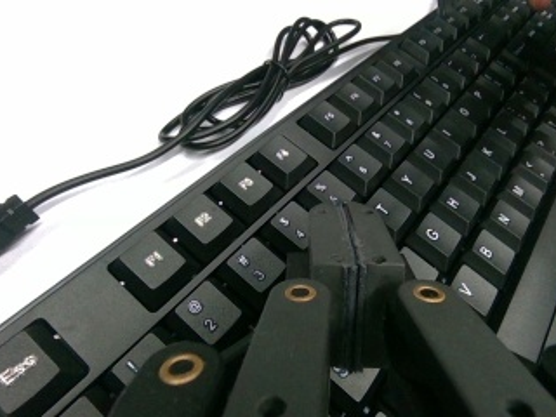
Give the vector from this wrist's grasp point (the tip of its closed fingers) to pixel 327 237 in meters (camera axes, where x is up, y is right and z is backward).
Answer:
(0.001, -0.007, 0.025)

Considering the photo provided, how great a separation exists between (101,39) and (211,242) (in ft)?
0.450

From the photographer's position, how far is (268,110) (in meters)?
0.172

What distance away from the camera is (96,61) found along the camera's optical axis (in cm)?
18.1

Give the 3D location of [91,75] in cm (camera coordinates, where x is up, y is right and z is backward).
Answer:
(6.0, -8.3, -17.6)

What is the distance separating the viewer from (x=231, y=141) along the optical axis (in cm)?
16.3

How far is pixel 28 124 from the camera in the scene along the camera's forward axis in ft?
0.511

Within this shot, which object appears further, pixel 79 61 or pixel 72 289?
pixel 79 61

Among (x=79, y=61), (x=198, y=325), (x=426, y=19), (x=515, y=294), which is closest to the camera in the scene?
(x=198, y=325)

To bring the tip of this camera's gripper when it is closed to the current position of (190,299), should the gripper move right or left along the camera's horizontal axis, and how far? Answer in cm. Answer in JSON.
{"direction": "left", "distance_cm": 4.2}

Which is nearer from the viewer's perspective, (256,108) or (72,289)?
(72,289)

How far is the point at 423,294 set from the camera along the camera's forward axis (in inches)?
2.71

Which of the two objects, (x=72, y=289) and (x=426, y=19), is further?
(x=426, y=19)

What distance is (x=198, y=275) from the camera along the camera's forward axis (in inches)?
4.36

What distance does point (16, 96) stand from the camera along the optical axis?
0.533 ft

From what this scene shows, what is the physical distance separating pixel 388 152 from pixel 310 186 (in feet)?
0.127

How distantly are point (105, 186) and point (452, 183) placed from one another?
0.132 meters

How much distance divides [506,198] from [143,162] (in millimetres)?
141

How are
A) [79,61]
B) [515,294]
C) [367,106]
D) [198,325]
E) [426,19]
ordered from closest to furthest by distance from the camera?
[198,325], [515,294], [367,106], [79,61], [426,19]

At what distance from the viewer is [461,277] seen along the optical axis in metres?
0.121

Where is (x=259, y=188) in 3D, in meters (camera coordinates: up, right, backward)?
(0.007, -0.006, -0.127)

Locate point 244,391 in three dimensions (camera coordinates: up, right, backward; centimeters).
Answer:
(-2.4, -0.4, -4.9)

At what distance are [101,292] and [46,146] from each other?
0.254 feet

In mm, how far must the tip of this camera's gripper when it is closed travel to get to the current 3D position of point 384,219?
25

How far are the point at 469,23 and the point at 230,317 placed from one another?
0.221m

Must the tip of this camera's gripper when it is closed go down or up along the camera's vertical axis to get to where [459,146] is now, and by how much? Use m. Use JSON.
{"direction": "up", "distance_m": 0.034}

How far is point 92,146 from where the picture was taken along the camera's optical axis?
15.4cm
